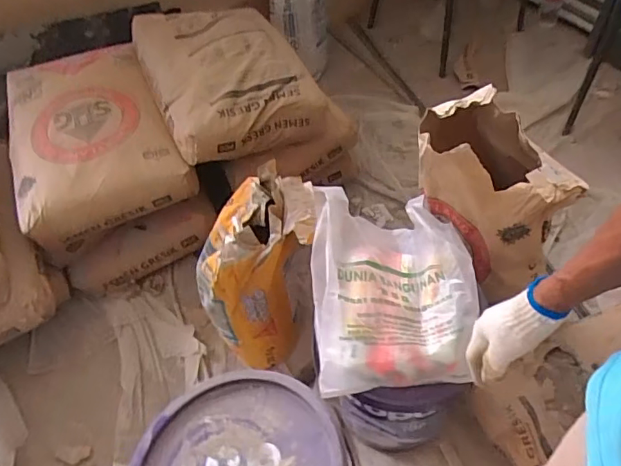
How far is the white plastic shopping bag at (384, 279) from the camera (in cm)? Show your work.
Opposite edges: (337, 186), (337, 397)
Physical size ≈ 35.7 cm
Size in the image = 397 - 186 = 211 px
Focal length ≈ 510 px
Distance = focal length · physical size / size in the image = 510 · 35.7 / 211 = 86.3 cm
